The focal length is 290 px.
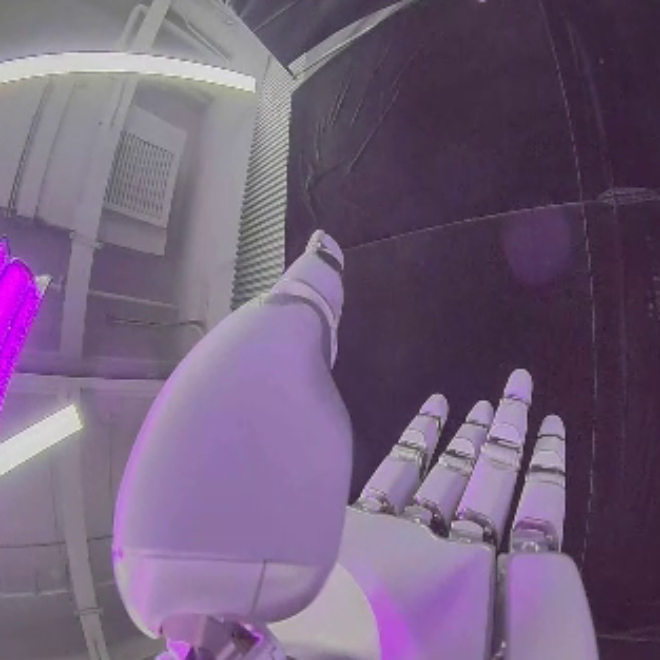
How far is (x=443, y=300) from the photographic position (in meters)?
0.67

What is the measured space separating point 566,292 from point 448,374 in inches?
12.06

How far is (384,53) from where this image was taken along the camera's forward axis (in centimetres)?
89.1

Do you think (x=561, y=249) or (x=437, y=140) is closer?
(x=561, y=249)

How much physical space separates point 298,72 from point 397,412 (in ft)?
4.72

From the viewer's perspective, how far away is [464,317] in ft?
2.05

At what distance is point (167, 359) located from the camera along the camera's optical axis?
5.852ft

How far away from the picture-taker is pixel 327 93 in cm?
111.0

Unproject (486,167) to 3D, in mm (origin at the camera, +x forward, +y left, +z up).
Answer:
(616, -388, 333)

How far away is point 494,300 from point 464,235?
0.15m

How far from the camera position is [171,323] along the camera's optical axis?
71.26 inches

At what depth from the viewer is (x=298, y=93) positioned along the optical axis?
1.28m

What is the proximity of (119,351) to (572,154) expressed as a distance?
7.309 ft

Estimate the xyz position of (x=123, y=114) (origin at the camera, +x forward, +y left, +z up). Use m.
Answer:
(1.370, 1.312, 1.098)

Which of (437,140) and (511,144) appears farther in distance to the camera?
(437,140)

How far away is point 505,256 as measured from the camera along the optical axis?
0.56 meters

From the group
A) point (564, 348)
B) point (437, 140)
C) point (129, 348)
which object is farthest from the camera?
point (129, 348)

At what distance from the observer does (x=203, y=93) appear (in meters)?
1.89

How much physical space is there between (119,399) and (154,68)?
1.58 m

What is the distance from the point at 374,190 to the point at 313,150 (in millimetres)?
425

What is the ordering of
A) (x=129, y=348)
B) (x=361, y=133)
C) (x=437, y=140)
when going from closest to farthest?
(x=437, y=140)
(x=361, y=133)
(x=129, y=348)

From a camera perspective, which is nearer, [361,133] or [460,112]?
[460,112]

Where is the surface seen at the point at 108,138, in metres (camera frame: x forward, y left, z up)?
(1.331, 1.367, 0.956)
